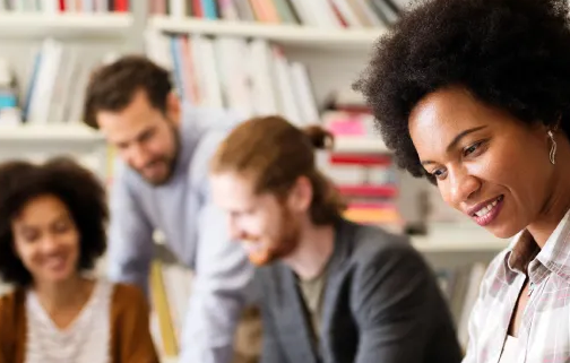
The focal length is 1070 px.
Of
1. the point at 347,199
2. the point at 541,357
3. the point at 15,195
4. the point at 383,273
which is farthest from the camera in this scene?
the point at 347,199

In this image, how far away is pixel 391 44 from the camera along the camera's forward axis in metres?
1.47

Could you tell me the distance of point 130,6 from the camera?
3.59 metres

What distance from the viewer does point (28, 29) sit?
11.8ft

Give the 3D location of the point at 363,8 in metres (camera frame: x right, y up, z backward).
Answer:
(0.27, 0.59, -3.74)

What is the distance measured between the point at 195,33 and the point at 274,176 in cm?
148

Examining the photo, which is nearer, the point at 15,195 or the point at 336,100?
the point at 15,195

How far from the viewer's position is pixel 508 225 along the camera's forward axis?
136 centimetres

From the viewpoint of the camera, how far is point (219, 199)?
2.31 metres

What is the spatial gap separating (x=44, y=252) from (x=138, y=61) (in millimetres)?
627

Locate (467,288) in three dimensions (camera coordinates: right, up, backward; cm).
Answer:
(63, -37, -368)

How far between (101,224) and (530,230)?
5.22ft

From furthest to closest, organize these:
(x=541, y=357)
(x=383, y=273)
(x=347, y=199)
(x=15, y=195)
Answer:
(x=347, y=199) > (x=15, y=195) > (x=383, y=273) > (x=541, y=357)

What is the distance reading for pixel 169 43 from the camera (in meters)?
3.58

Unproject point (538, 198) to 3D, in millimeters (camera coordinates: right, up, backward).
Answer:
(322, -21, -1354)

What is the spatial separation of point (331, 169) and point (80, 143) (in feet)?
2.77

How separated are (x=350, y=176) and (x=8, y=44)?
1.26 metres

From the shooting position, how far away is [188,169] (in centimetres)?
296

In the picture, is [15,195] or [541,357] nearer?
[541,357]

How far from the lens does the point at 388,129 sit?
5.10 feet

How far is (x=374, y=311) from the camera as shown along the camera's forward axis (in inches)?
80.2

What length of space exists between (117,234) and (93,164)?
52cm

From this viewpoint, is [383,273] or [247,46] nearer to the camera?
[383,273]
